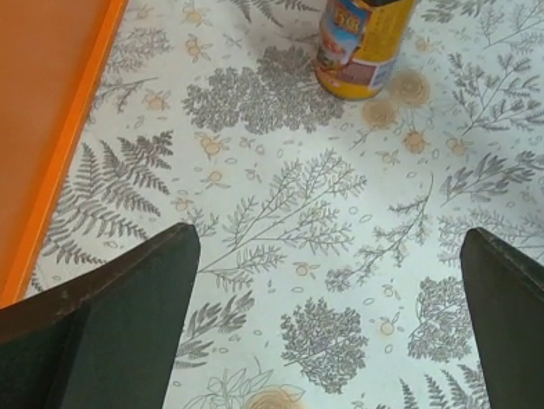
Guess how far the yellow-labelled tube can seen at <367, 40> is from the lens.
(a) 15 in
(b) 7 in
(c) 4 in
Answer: (a) 15 in
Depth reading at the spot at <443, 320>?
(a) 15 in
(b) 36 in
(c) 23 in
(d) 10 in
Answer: (a) 15 in
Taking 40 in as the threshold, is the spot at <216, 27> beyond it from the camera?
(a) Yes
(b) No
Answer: (b) No
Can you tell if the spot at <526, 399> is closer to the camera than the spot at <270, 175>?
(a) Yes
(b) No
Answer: (a) Yes
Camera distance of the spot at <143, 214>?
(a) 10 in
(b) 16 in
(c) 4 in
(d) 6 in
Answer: (b) 16 in
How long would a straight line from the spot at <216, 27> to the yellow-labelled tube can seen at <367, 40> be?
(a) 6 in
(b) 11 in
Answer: (a) 6 in
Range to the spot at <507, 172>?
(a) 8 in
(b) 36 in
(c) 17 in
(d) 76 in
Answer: (c) 17 in
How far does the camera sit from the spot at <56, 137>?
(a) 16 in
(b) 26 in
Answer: (a) 16 in
